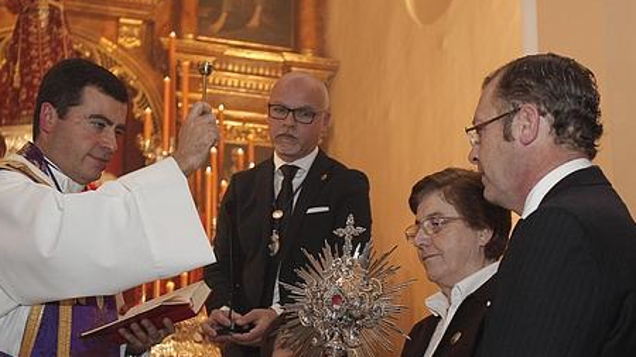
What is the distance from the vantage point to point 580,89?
91.4 inches

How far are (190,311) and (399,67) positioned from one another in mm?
5285

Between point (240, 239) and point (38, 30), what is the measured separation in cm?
371

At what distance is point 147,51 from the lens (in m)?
8.76

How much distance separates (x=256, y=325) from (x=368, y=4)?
5.26 meters

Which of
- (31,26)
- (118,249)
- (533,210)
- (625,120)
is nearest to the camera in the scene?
(533,210)

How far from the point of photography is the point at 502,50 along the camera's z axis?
20.8ft

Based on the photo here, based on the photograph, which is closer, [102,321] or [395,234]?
[102,321]

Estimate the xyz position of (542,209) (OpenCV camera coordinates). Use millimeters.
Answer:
(439, 61, 2103)

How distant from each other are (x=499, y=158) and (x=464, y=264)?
3.65 feet

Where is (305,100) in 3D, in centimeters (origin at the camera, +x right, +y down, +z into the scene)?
(-5, -32, 444)

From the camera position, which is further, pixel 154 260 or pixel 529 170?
pixel 154 260

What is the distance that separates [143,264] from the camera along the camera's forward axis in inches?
119

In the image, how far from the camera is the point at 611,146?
17.1ft

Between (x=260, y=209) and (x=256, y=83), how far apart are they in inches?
178

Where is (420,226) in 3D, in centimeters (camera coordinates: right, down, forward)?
(34, 16, 353)

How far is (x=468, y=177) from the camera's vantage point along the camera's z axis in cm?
358

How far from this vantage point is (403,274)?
24.7ft

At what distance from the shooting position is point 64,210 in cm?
304

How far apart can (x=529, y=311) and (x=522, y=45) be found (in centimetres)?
418

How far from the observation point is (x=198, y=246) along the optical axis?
3.07 metres

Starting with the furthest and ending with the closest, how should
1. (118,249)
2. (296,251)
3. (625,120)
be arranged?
(625,120) > (296,251) > (118,249)

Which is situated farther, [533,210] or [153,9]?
[153,9]
